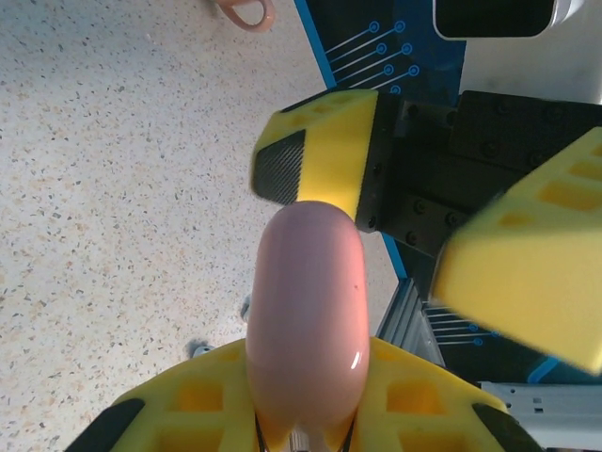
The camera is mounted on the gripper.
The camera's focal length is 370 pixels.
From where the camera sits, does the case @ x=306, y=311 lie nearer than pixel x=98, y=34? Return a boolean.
True
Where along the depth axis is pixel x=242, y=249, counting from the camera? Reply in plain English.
From the lens, pixel x=242, y=249 is about 37.3cm away.
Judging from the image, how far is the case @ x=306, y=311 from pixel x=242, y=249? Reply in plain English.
The Euclidean distance from the case @ x=306, y=311 to pixel x=242, y=249 measures 32.3cm.
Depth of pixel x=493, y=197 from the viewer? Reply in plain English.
Pixel x=493, y=197 is at a depth of 13.8cm.
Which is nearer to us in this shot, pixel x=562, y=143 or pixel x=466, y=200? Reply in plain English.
Comparing how far pixel x=562, y=143 and pixel x=466, y=200 are from the camera, the nearer is pixel x=562, y=143.
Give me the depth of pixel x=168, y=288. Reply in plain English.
Pixel x=168, y=288 sits 29.4cm from the camera.
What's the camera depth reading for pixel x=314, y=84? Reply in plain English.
From the lens, pixel x=314, y=84 is about 58.5cm away.
